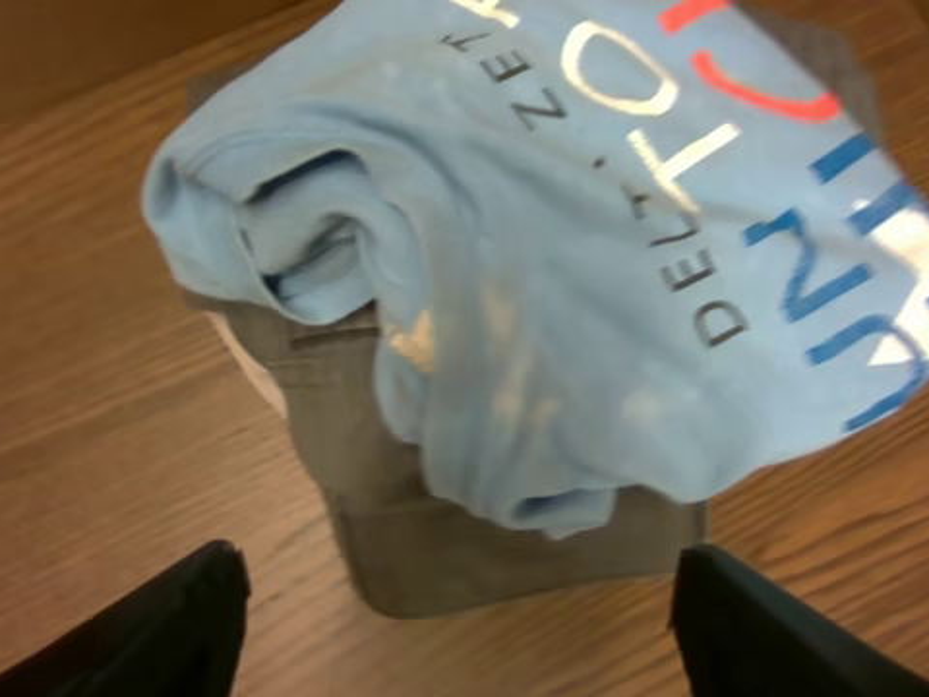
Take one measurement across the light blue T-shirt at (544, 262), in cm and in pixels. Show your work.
Real span ~ 18.4 cm
Endpoints: (386, 421), (768, 39)
Span in the image = sqrt((768 - 386)**2 + (421 - 39)**2) = 540 px
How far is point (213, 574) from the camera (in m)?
0.084
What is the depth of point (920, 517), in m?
0.325
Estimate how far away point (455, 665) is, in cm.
30.2
